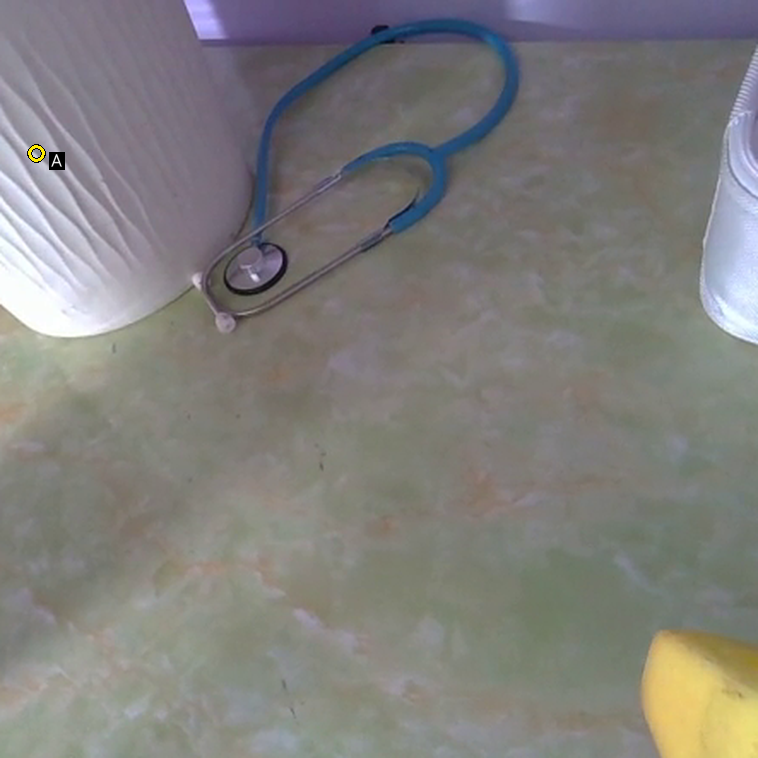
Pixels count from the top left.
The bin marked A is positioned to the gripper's left.
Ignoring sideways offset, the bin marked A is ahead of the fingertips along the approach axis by 12.7 inches.
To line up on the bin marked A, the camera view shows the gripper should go up.
